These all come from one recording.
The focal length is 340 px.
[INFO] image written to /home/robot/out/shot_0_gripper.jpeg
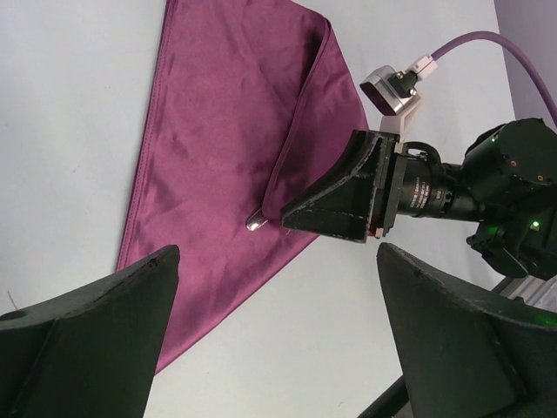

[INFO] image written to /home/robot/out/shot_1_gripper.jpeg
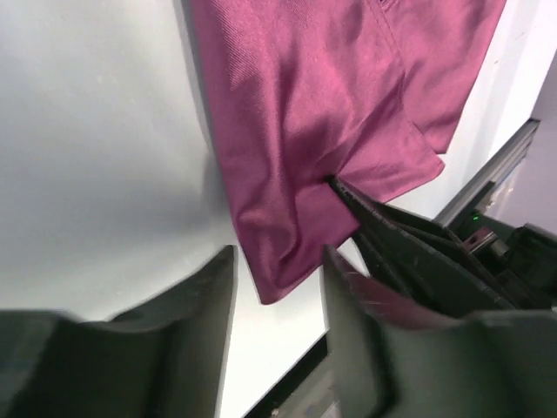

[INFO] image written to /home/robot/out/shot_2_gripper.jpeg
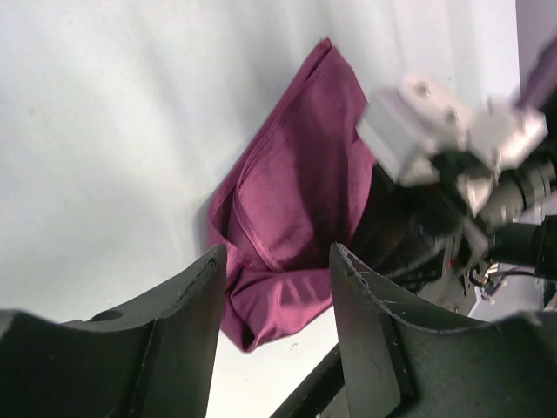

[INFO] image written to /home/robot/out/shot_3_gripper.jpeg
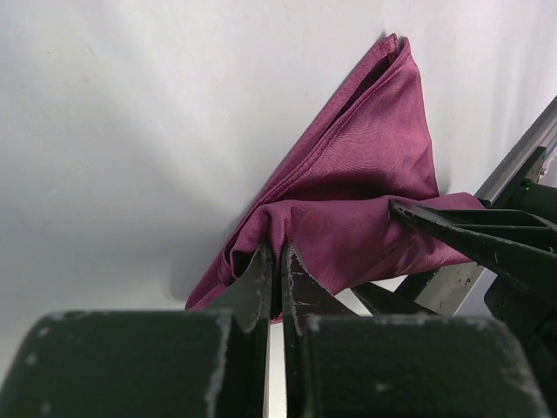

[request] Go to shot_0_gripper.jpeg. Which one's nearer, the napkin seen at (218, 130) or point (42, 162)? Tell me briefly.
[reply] That would be point (42, 162).
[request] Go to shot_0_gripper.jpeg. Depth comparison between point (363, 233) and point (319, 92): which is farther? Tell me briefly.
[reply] Looks like point (319, 92).
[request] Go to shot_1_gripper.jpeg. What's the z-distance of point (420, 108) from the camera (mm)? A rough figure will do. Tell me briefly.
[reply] 232 mm.
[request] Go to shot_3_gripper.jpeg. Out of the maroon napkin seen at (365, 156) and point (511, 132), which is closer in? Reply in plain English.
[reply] The maroon napkin seen at (365, 156), by the look of it.
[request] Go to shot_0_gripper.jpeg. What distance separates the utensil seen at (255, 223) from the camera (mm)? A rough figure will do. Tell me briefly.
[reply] The camera is 363 mm from the utensil seen at (255, 223).
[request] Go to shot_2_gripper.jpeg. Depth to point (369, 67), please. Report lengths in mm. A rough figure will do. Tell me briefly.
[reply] 304 mm or so.
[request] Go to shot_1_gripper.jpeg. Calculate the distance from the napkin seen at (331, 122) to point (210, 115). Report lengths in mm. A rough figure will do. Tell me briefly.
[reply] About 62 mm.
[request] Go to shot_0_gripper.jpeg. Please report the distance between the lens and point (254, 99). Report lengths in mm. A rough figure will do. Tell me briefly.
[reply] The camera is 369 mm from point (254, 99).
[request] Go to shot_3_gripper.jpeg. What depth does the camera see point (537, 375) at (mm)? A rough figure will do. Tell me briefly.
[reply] 162 mm from the camera.
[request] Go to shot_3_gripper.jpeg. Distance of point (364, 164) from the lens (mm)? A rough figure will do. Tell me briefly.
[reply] Close to 190 mm.
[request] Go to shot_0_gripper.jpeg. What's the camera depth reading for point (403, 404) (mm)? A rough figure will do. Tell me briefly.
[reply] 497 mm.
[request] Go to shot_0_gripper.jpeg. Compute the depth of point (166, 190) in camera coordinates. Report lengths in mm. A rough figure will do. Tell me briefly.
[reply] Looks like 317 mm.
